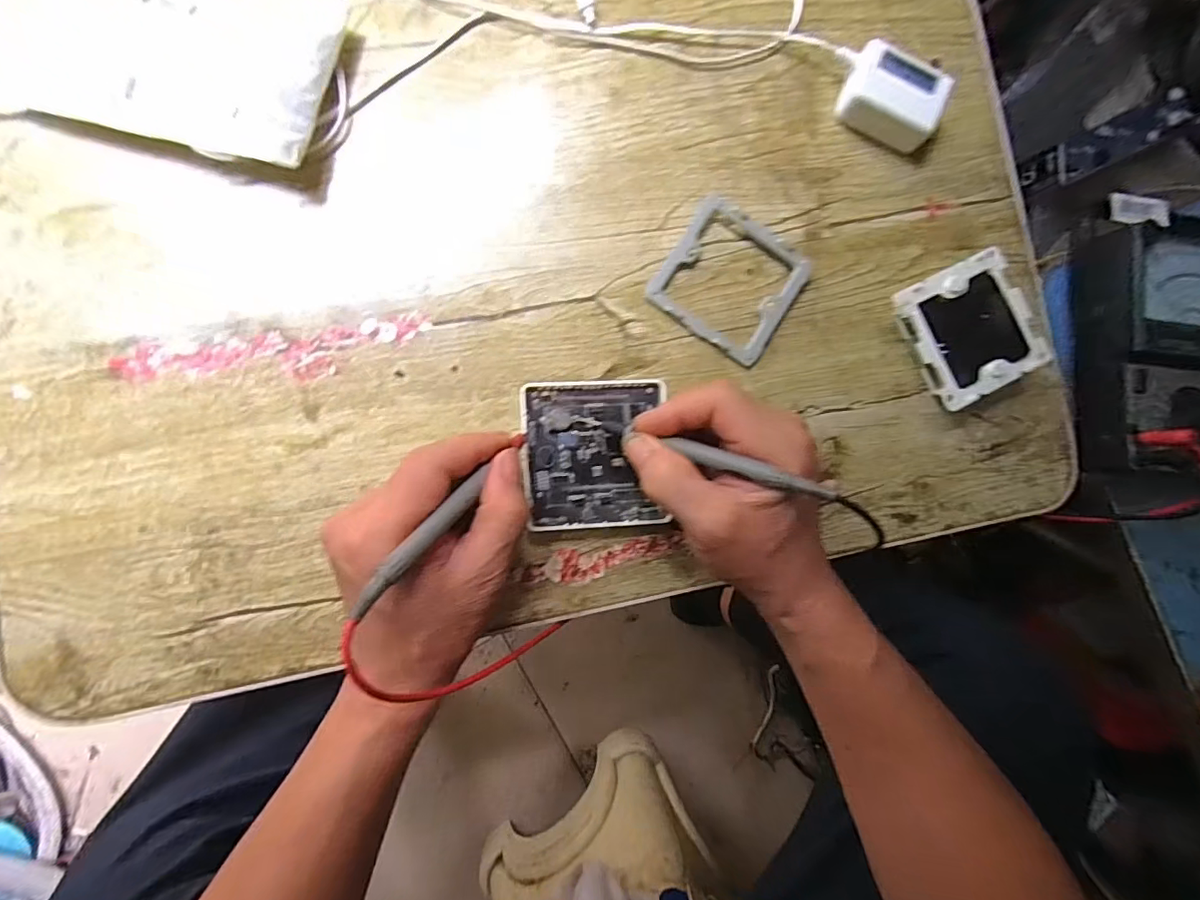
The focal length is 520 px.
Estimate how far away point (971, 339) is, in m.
0.33
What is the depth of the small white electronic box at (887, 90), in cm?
35.0
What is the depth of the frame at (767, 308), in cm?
33.7
